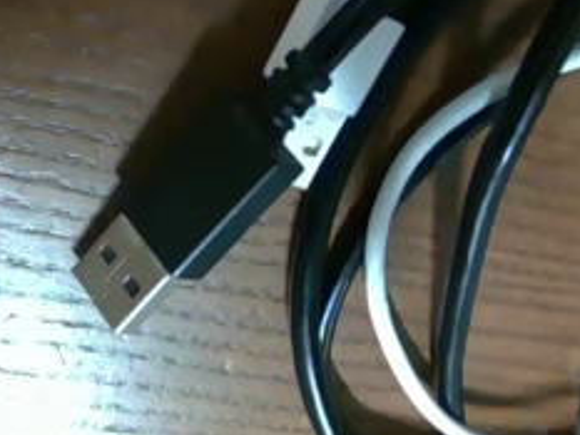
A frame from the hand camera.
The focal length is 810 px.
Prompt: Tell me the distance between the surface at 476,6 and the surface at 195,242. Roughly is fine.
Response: About 0.05 m

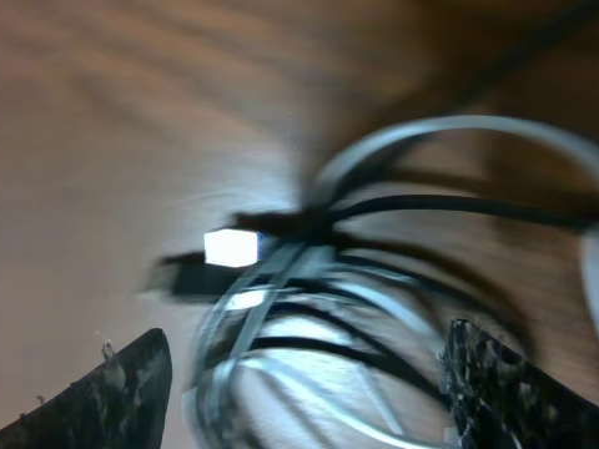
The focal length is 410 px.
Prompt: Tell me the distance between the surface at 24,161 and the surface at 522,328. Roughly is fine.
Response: About 0.19 m

